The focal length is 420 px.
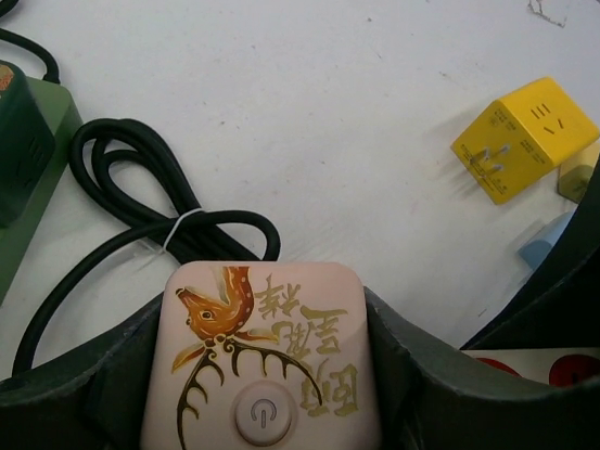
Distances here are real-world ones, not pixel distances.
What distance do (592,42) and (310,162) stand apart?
36.0 centimetres

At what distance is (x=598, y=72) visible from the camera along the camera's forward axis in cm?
42.0

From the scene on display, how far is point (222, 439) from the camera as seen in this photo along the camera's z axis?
89 mm

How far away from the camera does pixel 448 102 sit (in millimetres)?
352

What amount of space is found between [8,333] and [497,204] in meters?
0.32

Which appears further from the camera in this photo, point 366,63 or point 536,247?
point 366,63

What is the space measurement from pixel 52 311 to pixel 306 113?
0.682ft

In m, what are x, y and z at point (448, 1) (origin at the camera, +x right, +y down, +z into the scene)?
(0.145, -0.218, 0.410)

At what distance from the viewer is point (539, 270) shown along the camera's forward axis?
0.17 m

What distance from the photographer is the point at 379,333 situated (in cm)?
10.2

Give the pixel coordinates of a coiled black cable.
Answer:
(145, 210)

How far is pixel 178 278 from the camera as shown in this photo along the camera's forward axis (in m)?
0.11

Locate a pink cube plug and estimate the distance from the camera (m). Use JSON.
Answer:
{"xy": [262, 362], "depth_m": 0.099}

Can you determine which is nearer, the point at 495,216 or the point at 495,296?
the point at 495,296

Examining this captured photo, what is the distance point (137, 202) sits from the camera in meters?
0.24

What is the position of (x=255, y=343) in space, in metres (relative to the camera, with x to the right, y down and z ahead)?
(-0.011, 0.028, 0.101)

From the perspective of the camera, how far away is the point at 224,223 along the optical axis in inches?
10.30

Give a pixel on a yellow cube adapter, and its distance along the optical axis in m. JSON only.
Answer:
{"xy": [525, 138], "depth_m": 0.275}

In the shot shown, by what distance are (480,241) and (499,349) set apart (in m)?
0.13

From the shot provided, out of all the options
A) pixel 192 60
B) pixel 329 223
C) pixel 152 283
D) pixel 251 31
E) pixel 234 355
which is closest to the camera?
pixel 234 355
